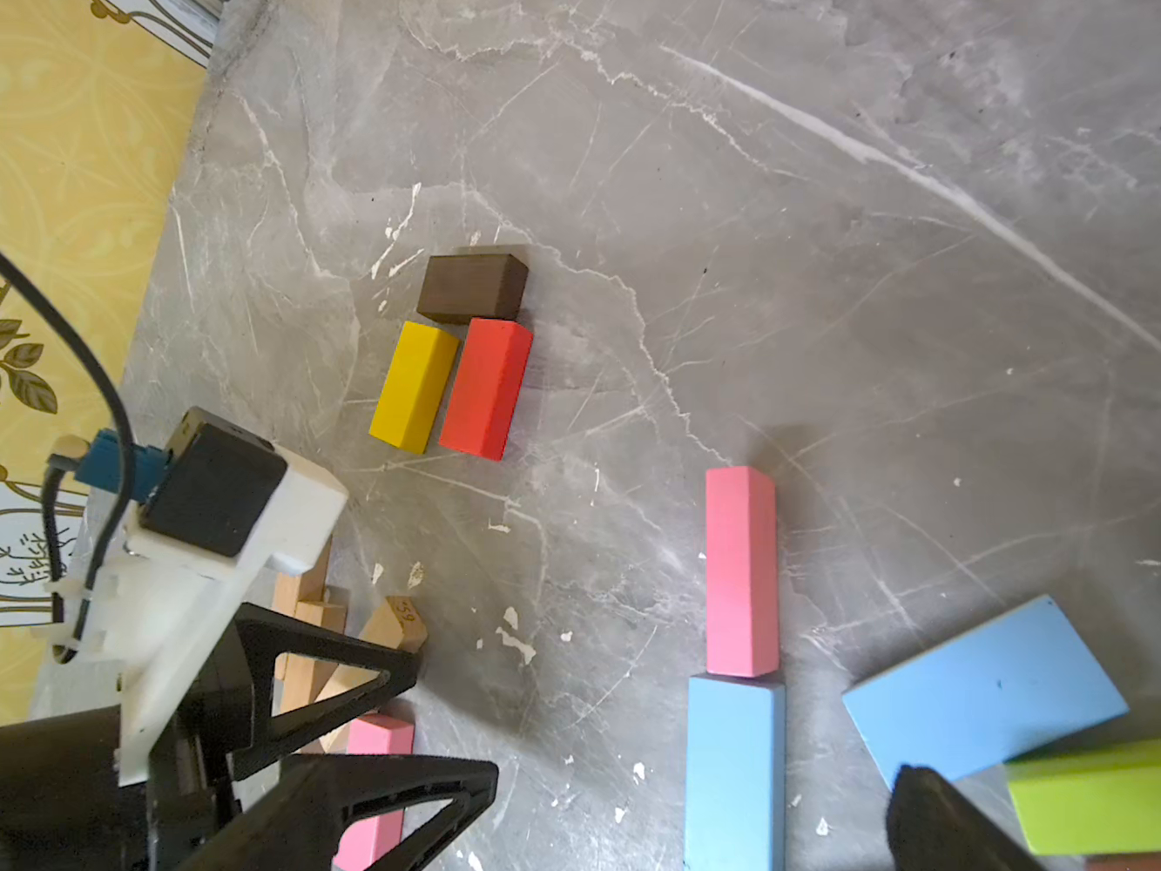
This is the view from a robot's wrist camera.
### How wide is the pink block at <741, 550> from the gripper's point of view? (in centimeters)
2.4 cm

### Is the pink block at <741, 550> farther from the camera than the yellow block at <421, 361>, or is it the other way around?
the yellow block

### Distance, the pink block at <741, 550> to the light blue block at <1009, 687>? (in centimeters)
7.5 cm

